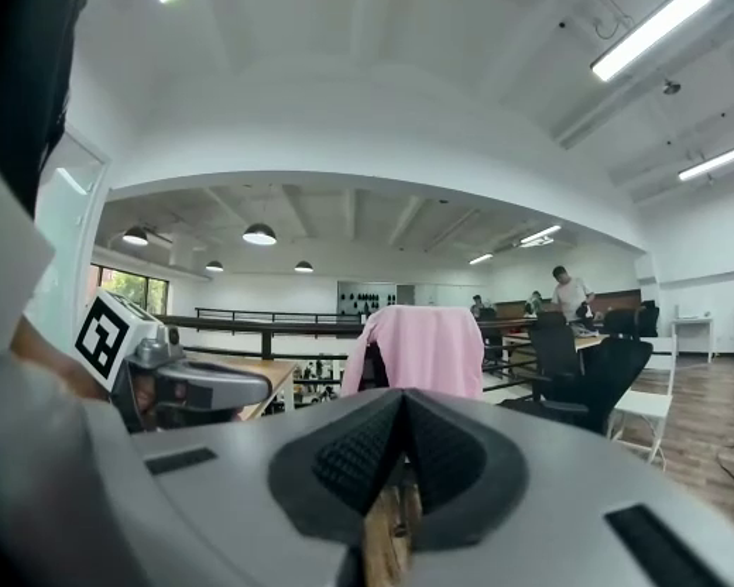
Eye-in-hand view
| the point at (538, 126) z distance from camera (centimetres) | 184 |
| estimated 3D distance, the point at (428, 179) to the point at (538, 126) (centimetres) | 224 |
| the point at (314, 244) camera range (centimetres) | 647 |
